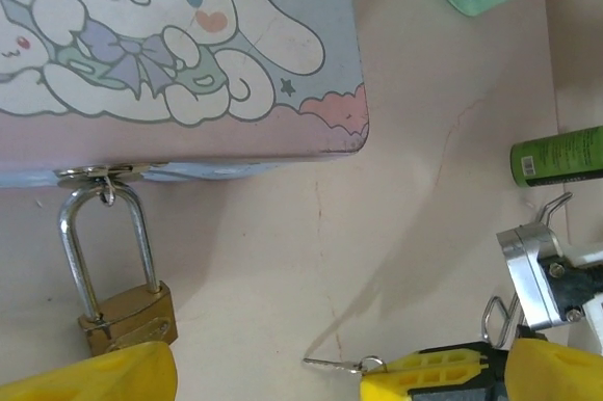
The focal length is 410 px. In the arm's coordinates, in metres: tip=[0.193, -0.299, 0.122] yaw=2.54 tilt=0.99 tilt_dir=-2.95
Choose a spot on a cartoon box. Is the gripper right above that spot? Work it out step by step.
Cartoon box: pixel (177, 54)
Going straight down, the gripper lands at: (171, 329)
Gap right in the image ≈ -0.030 m
Gap up in the image ≈ 0.077 m
Image right, in the arm's axes = (cos(yaw), sin(yaw)) = (cos(2.54), sin(2.54)) = (-0.824, 0.566)
Image up, in the arm's axes = (-sin(yaw), cos(yaw)) = (-0.566, -0.824)
Move = gap right × image right + gap up × image up = -0.030 × (-0.824, 0.566) + 0.077 × (-0.566, -0.824) = (-0.019, -0.080) m
Goal = tip + move = (0.193, -0.299) + (-0.019, -0.080) = (0.174, -0.379) m
Length of the move = √((-0.019)² + (-0.080)²) = 0.082 m
Lined up (within 0.02 m)? 0.082 ≥ 0.02, so no
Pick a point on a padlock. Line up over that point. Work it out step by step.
Padlock: pixel (127, 320)
Going straight down, the gripper lands at: (171, 329)
Gap right in the image ≈ -0.018 m
Gap up in the image ≈ 0.006 m
Image right, in the arm's axes = (cos(yaw), sin(yaw)) = (cos(2.54), sin(2.54)) = (-0.824, 0.566)
Image up, in the arm's axes = (-sin(yaw), cos(yaw)) = (-0.566, -0.824)
Move = gap right × image right + gap up × image up = -0.018 × (-0.824, 0.566) + 0.006 × (-0.566, -0.824) = (0.011, -0.015) m
Goal = tip + move = (0.193, -0.299) + (0.011, -0.015) = (0.204, -0.314) m
Length of the move = √(0.011² + (-0.015)²) = 0.019 m
Lined up to begin with (within 0.02 m)? 0.019 < 0.02, so yes
